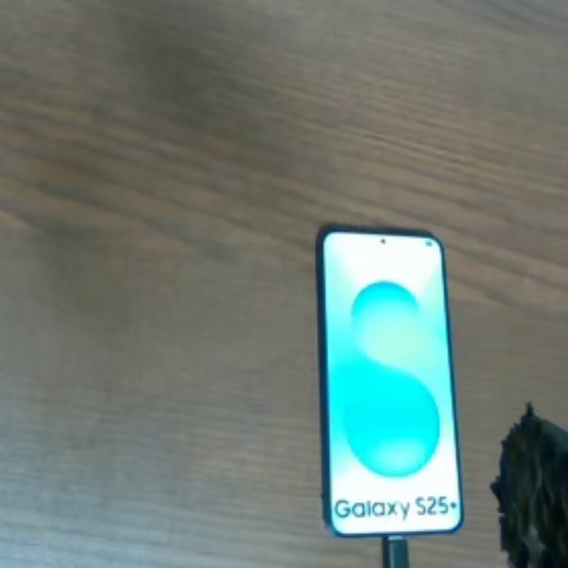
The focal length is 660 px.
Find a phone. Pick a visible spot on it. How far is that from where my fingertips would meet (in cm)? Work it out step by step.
Where the fingertips would meet: pixel (202, 452), depth ≈ 9.5 cm
Phone: pixel (391, 452), depth ≈ 34.3 cm
Ahead = object depth - fingertip depth = 34.3 - 9.5 = 24.8 cm
Right of the fingertips ≈ 9.6 cm
Down from the fingertips ≈ 8.8 cm
Total distance = √(ahead² + right² + down²) = √(24.8² + 9.6² + 8.8²) = 28.0 cm
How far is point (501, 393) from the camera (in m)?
0.376
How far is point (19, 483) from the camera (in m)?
0.305
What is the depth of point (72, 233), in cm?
34.1
